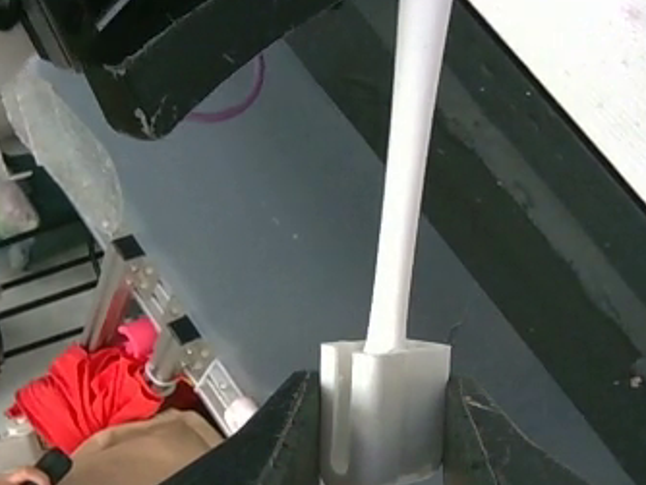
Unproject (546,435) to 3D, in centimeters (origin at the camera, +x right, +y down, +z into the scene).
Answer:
(16.1, 14.0, 53.0)

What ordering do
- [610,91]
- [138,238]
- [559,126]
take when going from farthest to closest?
[138,238]
[559,126]
[610,91]

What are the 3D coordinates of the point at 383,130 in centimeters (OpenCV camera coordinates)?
(4.5, -8.1, 55.9)

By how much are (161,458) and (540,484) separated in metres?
0.956

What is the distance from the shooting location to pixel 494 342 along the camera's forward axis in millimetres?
542

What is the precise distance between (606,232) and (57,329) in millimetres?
2154

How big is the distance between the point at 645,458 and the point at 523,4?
29.7 cm

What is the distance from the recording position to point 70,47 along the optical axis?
14.4 cm

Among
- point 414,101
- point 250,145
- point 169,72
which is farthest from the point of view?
point 250,145

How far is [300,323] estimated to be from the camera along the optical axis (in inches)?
28.20

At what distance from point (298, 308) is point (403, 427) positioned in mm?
584

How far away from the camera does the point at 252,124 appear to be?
67.9cm

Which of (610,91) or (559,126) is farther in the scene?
(559,126)

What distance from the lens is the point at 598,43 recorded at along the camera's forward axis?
0.421 meters

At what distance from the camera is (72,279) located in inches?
98.02

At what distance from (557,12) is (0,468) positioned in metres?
0.867

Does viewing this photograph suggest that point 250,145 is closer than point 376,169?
No

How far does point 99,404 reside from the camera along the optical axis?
99.9cm

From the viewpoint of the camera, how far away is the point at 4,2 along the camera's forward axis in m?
0.142

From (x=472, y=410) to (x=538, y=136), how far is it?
1.244 ft

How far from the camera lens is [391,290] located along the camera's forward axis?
13.0 centimetres

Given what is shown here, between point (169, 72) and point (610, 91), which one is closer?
point (169, 72)

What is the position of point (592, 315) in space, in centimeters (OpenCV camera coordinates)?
(17.2, 4.7, 47.1)
